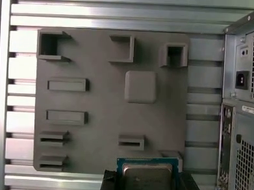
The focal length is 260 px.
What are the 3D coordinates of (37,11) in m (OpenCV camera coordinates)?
(-0.133, -0.124, 0.377)

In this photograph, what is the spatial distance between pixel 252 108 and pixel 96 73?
0.209 meters

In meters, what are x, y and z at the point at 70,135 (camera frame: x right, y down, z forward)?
(-0.082, 0.058, 0.377)

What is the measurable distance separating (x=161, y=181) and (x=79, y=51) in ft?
0.852

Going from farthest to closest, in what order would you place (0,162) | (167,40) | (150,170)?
1. (0,162)
2. (167,40)
3. (150,170)

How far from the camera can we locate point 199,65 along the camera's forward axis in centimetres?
37.3

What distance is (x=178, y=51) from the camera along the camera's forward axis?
0.347m

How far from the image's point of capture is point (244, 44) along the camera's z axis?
32.8cm

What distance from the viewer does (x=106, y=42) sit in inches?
14.46

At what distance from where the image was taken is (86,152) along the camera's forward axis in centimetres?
37.8

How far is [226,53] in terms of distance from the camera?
360 millimetres

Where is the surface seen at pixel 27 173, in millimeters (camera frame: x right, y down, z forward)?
(-149, 118, 390)

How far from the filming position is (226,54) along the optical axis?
1.182 ft

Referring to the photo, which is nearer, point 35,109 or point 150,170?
point 150,170

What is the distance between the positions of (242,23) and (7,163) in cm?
38.1

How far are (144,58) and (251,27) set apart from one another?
0.144 m

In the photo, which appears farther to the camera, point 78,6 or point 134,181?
point 78,6

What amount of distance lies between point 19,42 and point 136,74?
0.767 feet

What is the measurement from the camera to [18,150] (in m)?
0.389

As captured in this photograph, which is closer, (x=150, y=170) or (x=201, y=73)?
(x=150, y=170)

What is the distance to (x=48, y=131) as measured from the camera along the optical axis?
36.9cm

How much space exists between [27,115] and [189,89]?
24.3 cm

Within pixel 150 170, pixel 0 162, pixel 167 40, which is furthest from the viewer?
pixel 0 162
